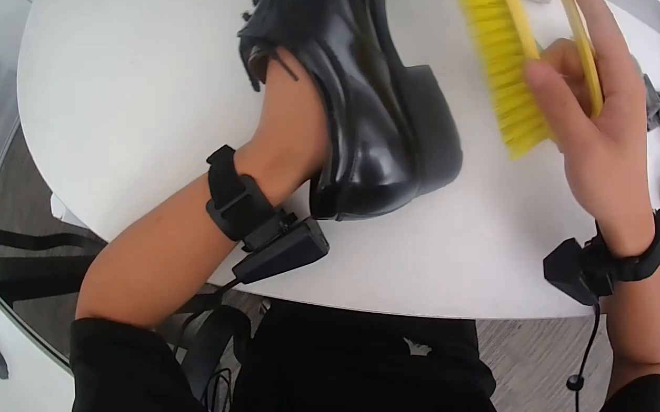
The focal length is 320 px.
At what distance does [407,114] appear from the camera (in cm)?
18.6

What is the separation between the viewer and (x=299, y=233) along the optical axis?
0.219 metres

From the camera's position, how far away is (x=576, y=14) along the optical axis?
112mm

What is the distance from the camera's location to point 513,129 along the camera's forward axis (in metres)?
0.168

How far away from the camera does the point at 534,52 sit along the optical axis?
0.465 ft

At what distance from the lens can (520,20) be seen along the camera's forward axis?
0.448 feet

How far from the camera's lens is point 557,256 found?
0.608ft

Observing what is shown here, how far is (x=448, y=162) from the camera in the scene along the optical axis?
0.197 meters
